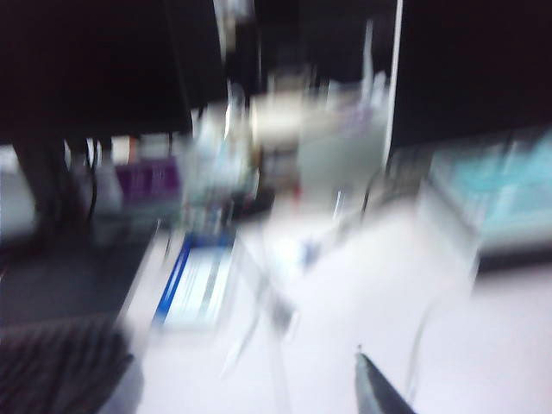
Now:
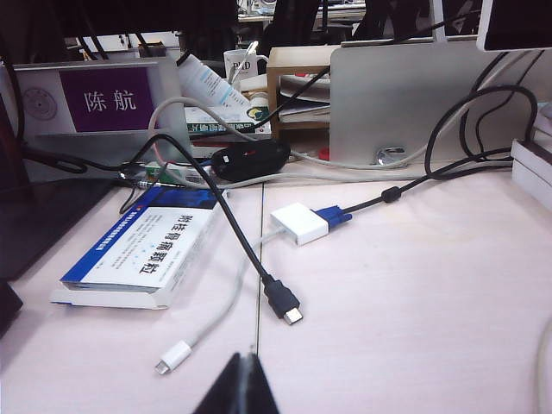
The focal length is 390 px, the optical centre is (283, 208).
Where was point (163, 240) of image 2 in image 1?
[208, 280]
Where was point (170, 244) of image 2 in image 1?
[212, 285]
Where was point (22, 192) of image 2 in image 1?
[89, 250]
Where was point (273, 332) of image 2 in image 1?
[283, 334]
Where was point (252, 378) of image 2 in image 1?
on the gripper
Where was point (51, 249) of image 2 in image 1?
[129, 293]
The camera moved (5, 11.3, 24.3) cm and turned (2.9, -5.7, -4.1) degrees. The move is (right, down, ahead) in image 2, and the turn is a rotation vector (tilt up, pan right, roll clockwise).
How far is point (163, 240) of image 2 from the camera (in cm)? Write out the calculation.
In image 1: (208, 280)
Lens distortion: small
With the camera's turn undone = (208, 280) rotated by (-2.9, 5.7, 4.1) degrees = (241, 295)
Parallax in x = 241 - 163 = 78 px
Pixels from centre = 241 - 283 = -42 px
Depth = (focal length * move right - pixels from centre * move ahead) / parallax = (390 * 5 - (-42) * 24.3) / 78 = (1950 - (-1020.6)) / 78 = 2970.6 / 78 = 38.1 cm
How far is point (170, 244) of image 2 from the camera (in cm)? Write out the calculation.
In image 1: (212, 285)
Lens distortion: small
With the camera's turn undone = (212, 285) rotated by (-2.9, 5.7, 4.1) degrees = (245, 301)
Parallax in x = 245 - 170 = 75 px
Pixels from centre = 245 - 283 = -38 px
Depth = (focal length * move right - pixels from centre * move ahead) / parallax = (390 * 5 - (-38) * 24.3) / 75 = (1950 - (-923.4)) / 75 = 2873.4 / 75 = 38.3 cm
